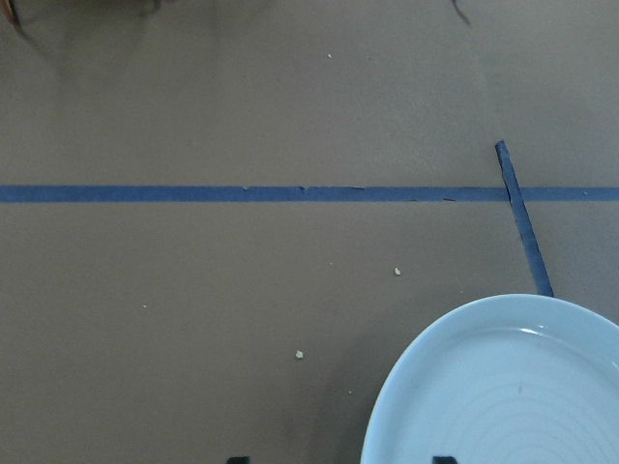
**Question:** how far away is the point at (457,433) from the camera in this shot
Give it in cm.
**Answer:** around 20.9 centimetres

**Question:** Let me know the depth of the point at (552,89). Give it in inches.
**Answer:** around 12.9 inches

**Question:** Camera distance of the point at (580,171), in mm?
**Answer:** around 300 millimetres

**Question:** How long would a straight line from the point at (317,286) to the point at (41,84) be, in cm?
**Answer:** around 18.8 centimetres

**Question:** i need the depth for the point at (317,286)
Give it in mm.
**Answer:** around 232 millimetres

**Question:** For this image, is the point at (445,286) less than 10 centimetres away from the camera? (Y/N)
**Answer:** N

